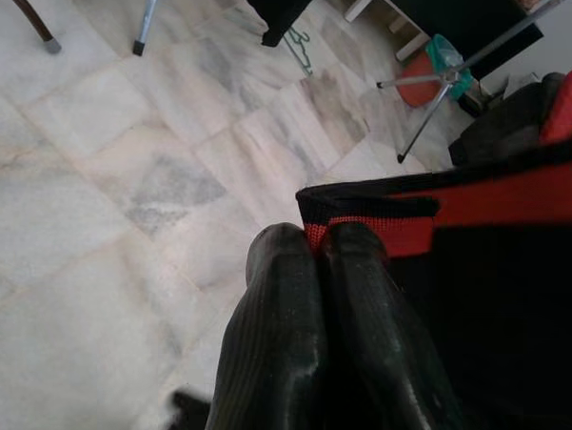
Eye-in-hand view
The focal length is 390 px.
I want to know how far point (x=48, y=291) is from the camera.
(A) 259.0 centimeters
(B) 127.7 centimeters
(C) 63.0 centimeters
C
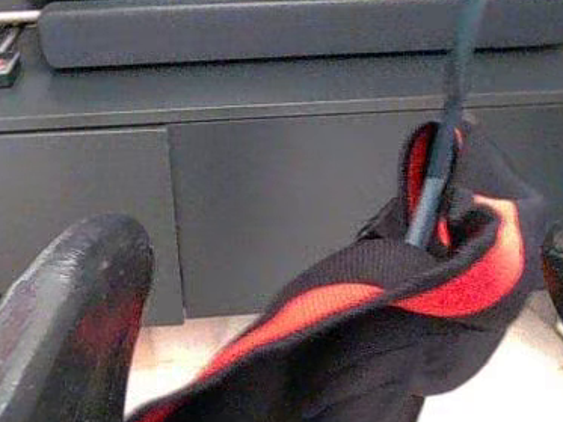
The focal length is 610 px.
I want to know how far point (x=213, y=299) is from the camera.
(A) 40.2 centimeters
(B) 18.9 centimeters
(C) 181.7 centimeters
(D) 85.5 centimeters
D
